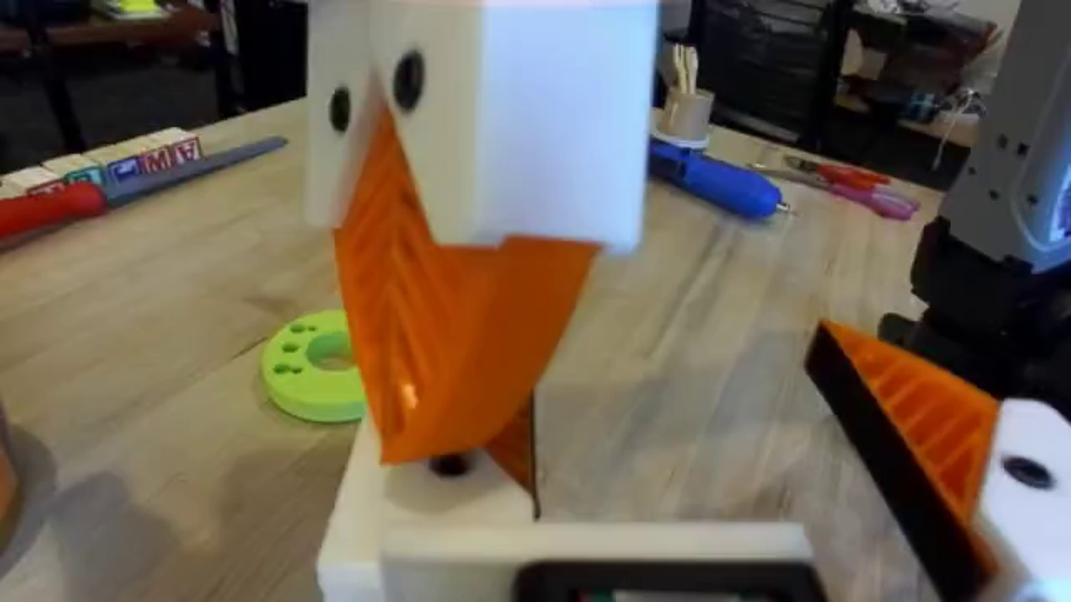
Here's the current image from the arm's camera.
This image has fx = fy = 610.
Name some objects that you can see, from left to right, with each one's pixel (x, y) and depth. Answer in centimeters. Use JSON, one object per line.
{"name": "red handled knife", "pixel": [79, 199], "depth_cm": 48.2}
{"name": "green plastic ring", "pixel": [308, 370], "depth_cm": 36.5}
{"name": "beige cup", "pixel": [685, 116], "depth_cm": 71.3}
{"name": "blue glue gun", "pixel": [747, 194], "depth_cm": 64.2}
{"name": "black mesh chair", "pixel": [772, 67], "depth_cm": 169.5}

